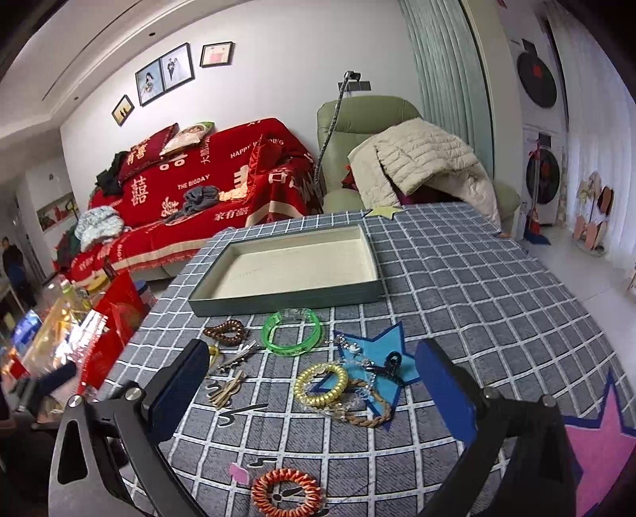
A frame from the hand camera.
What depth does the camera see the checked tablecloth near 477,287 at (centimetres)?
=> Roughly 30.3 centimetres.
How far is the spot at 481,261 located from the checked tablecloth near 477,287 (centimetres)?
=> Roughly 8.2 centimetres.
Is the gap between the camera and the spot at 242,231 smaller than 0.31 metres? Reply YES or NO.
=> NO.
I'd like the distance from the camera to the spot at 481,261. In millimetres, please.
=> Roughly 353 millimetres.
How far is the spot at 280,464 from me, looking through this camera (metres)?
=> Roughly 0.162 metres.
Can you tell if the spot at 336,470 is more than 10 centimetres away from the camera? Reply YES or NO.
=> YES.
